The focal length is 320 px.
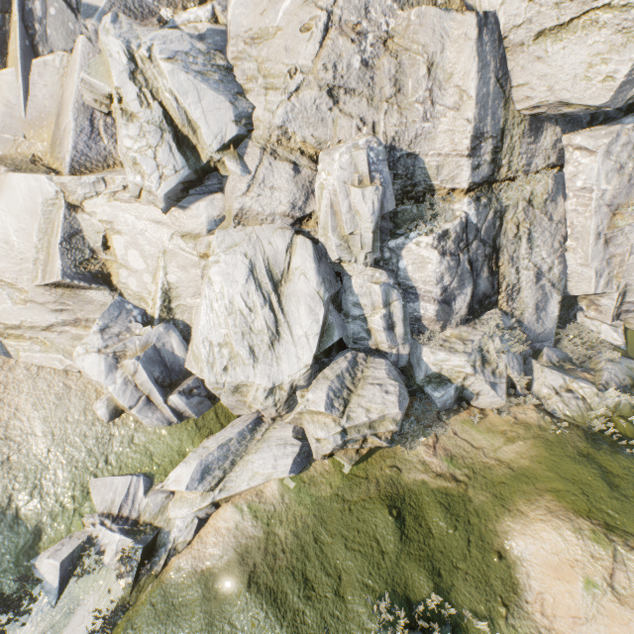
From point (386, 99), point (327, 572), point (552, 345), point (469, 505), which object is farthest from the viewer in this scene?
point (552, 345)

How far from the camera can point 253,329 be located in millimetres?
10773

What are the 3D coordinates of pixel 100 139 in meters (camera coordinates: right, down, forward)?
(-8.03, -6.60, 11.77)

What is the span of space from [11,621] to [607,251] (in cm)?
2301

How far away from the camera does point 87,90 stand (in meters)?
11.1

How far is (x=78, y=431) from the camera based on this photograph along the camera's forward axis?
1162 cm

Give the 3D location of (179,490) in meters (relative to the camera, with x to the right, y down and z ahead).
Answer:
(-4.48, 5.67, 10.34)

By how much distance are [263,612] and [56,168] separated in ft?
52.2

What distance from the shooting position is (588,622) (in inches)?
296

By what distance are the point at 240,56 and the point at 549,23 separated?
10099 mm

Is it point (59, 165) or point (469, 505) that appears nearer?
point (469, 505)

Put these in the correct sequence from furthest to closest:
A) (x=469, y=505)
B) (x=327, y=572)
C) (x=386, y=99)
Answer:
(x=386, y=99) → (x=469, y=505) → (x=327, y=572)

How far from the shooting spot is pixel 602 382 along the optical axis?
11.6 meters

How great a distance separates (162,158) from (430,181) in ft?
30.9

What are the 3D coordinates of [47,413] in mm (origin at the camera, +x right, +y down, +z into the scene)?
(-10059, 3599, 11812)

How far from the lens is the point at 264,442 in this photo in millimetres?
11289

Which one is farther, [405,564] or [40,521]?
[40,521]

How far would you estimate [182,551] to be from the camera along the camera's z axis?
32.0 ft

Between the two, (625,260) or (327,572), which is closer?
(327,572)

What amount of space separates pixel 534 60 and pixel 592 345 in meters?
11.2

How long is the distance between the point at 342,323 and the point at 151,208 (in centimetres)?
827

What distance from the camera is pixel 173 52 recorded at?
10547mm

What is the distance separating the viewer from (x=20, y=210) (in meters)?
11.8
